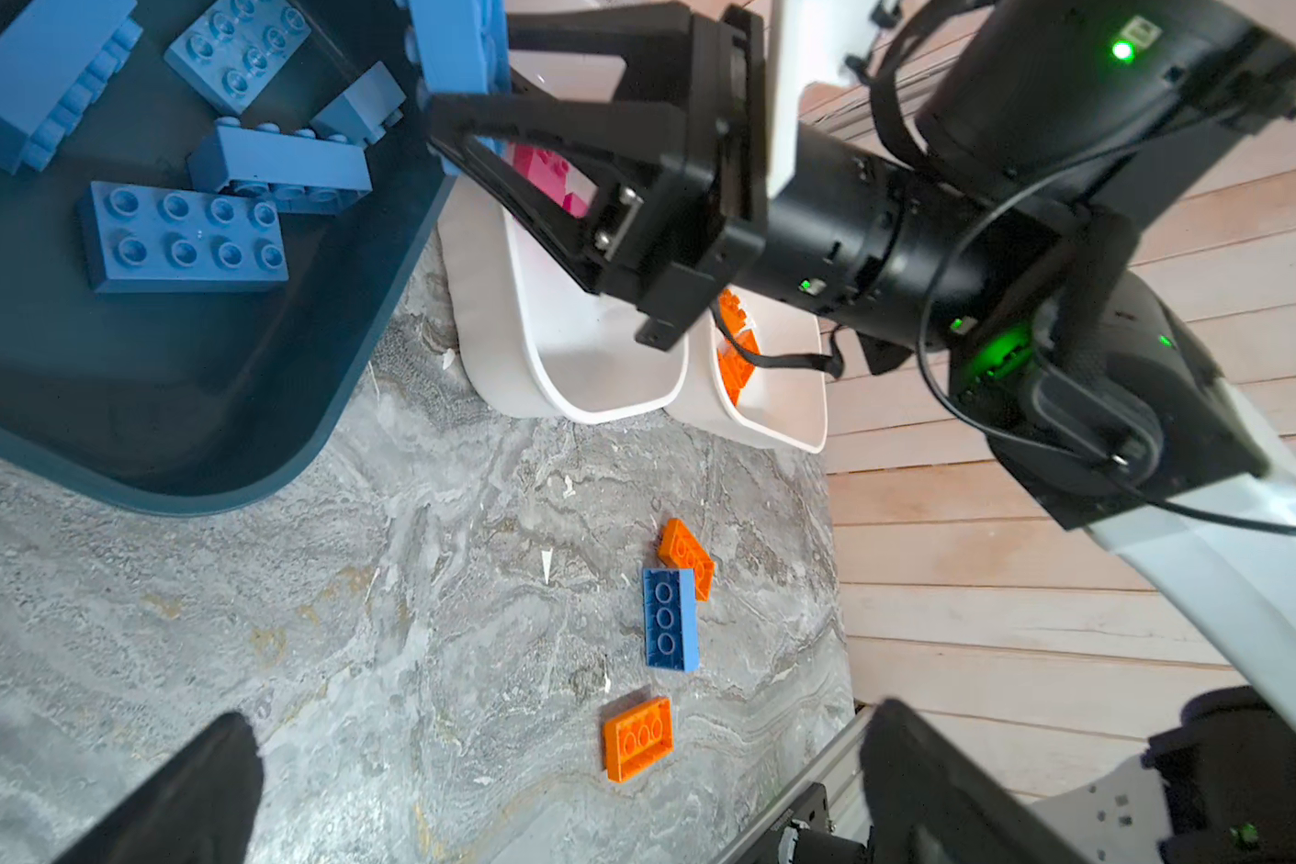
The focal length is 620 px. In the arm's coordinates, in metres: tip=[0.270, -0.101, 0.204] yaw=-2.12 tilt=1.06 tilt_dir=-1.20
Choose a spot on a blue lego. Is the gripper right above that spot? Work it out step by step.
Blue lego: at (28, 88)
Spot straight below the gripper: (144, 662)
Error right in the picture ≈ -0.070 m
Error up in the picture ≈ 0.160 m
Picture right, in the arm's axes = (cos(yaw), sin(yaw)) = (cos(-2.12), sin(-2.12)) = (-0.522, -0.853)
Picture up, in the arm's axes = (-sin(yaw), cos(yaw)) = (0.853, -0.522)
Move = error right * picture right + error up * picture up = -0.070 * (-0.522, -0.853) + 0.160 * (0.853, -0.522) = (0.173, -0.024) m
Target = tip + move = (0.270, -0.101) + (0.173, -0.024) = (0.443, -0.125) m
Distance to move = sqrt(0.173^2 + (-0.024)^2) = 0.175 m
Lined up (within 0.02 m)? 0.175 >= 0.02, so no
